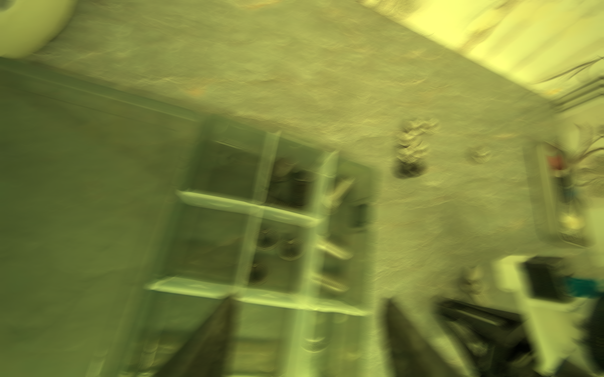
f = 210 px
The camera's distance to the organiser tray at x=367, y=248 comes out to 9.1 inches.
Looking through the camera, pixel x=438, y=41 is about 17.7 inches away.
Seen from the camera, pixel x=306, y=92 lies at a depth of 12.1 inches.
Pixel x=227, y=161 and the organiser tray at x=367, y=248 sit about 7.2 inches from each other.
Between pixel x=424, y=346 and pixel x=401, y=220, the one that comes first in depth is pixel x=424, y=346.
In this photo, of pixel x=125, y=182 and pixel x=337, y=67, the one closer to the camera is pixel x=125, y=182.
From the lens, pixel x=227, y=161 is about 9.7 inches away.
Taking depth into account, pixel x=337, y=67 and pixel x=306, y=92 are 3.0 inches apart.
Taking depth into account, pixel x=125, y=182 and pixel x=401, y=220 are 13.3 inches apart.
